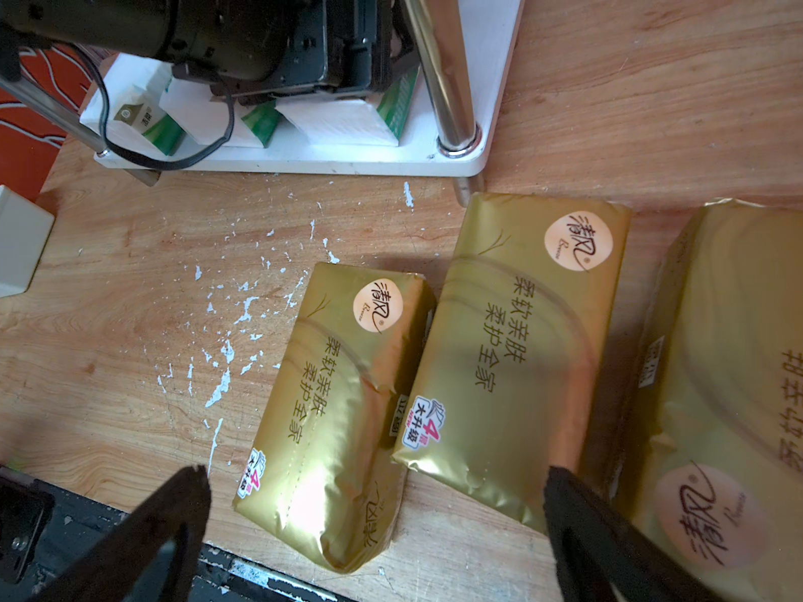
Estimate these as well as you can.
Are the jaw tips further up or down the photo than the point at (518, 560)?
The jaw tips are further up in the photo.

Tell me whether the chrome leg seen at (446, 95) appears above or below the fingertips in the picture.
The chrome leg seen at (446, 95) appears above the fingertips in the picture.

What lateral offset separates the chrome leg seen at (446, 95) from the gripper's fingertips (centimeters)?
From here, 3.6 cm to the right.

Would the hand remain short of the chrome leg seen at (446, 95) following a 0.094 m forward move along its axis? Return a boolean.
True

